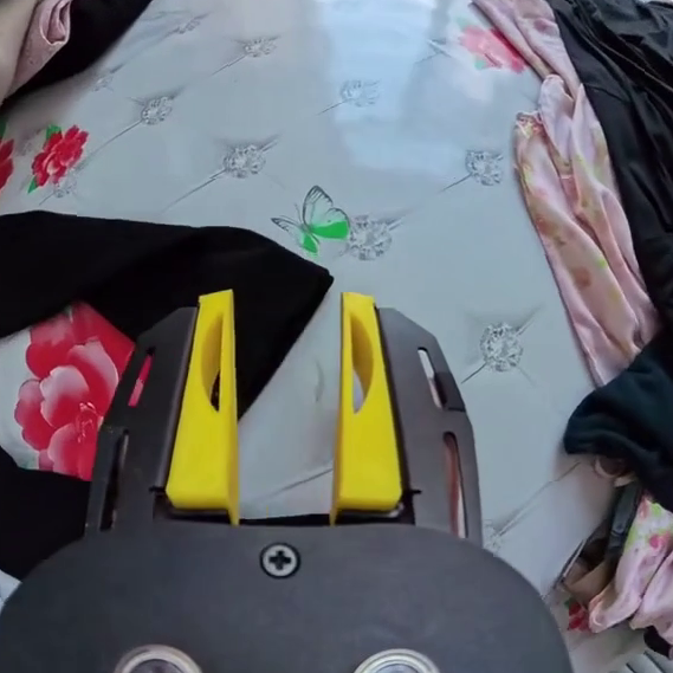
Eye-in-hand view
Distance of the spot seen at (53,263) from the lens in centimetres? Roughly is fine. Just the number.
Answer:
22
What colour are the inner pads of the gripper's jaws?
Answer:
The inner pads of the jaws are yellow.
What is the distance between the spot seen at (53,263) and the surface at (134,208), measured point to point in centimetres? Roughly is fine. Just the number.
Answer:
9
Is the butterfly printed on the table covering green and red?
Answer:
No, it's green and grey.
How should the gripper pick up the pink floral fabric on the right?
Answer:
Pinch a loose fold gently and lift slowly, so the thin fabric doesn't snag or drag the dark clothes beside it.
